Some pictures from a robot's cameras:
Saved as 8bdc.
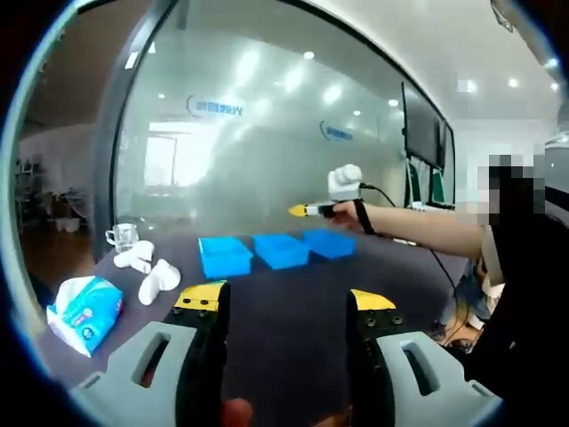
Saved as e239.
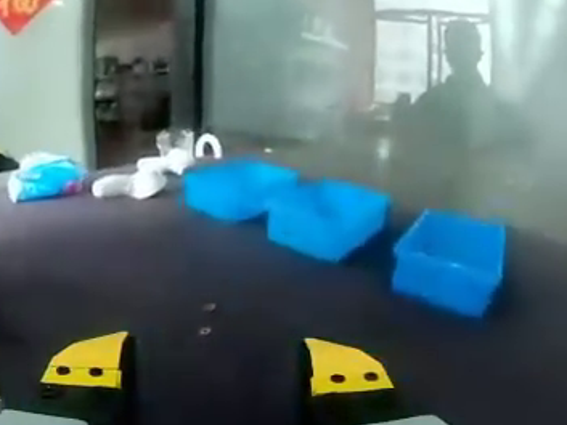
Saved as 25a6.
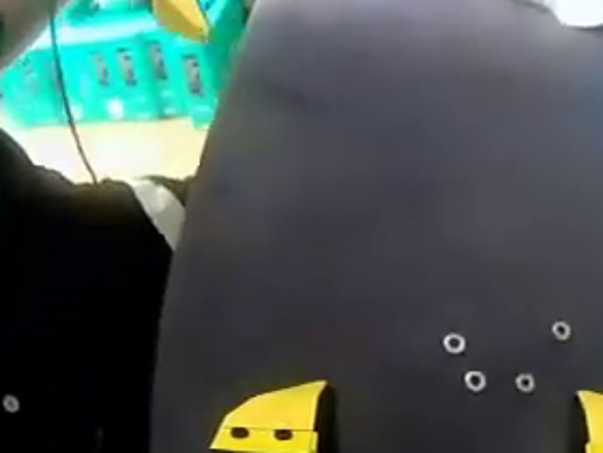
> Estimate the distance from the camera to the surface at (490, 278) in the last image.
It's 0.219 m away.
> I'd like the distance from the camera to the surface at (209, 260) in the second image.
Roughly 0.390 m.
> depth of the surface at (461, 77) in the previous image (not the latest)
Looks like 0.543 m.
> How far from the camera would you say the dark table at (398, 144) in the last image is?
The dark table at (398, 144) in the last image sits about 0.278 m away.
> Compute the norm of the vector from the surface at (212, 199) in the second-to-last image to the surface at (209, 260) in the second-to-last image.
I get 0.140 m.
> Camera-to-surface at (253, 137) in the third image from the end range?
Approximately 0.740 m.
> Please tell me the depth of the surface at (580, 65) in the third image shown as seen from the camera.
Estimated at 0.322 m.
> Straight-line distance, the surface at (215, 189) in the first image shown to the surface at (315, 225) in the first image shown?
Just about 0.521 m.
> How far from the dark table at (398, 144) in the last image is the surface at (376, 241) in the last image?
0.074 m or so.
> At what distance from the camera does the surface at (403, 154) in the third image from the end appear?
The camera is 1.355 m from the surface at (403, 154) in the third image from the end.
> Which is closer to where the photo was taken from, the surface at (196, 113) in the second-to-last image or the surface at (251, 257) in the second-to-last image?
Looks like the surface at (251, 257) in the second-to-last image.
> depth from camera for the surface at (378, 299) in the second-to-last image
Roughly 0.340 m from the viewpoint.
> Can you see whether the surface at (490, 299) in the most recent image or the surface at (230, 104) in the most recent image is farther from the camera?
The more distant is the surface at (230, 104) in the most recent image.
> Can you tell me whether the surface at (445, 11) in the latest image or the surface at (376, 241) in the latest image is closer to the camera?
Going with the surface at (376, 241) in the latest image.
